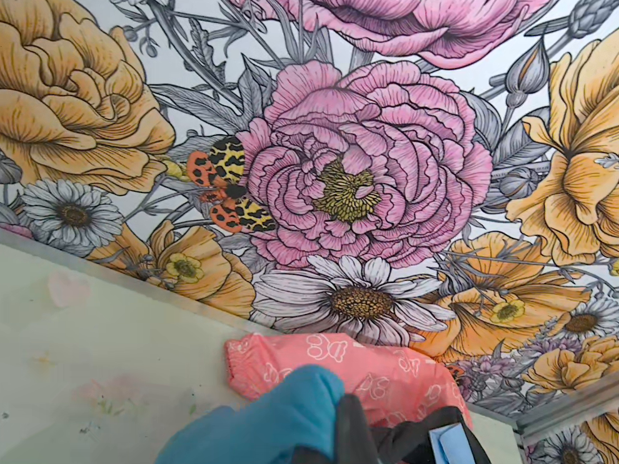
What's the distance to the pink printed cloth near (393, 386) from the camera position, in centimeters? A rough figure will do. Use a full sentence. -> The camera sees the pink printed cloth near (393, 386) at a depth of 71 cm.
